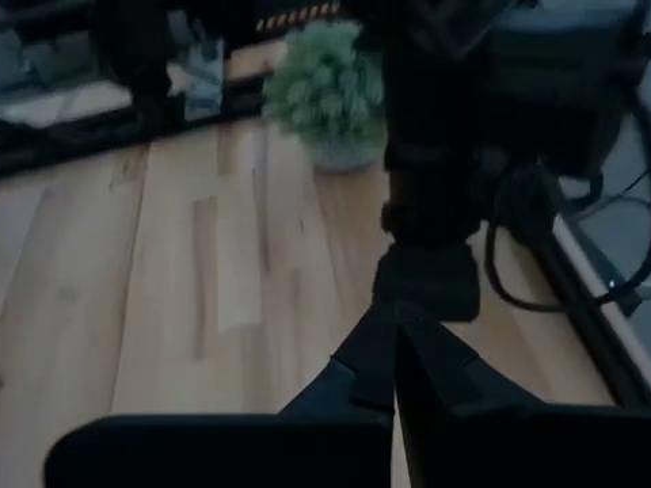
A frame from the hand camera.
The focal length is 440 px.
distance from camera to point (x=114, y=179)?
A. 32 centimetres
B. 18 centimetres
C. 56 centimetres
C
What depth would a depth sensor at the camera report for point (x=125, y=331)?
A. 68 centimetres
B. 26 centimetres
C. 16 centimetres
D. 42 centimetres
D
Check which of point (x=96, y=384) and point (x=6, y=251) is farther from the camera.
A. point (x=96, y=384)
B. point (x=6, y=251)
B
How far is point (x=341, y=153) away from point (x=105, y=151)?
A. 186 centimetres
B. 35 centimetres
C. 61 centimetres
D. 106 centimetres
B
What is the Euclidean distance between point (x=125, y=331) and point (x=246, y=301)?
A. 12 centimetres
B. 8 centimetres
C. 6 centimetres
D. 4 centimetres
A
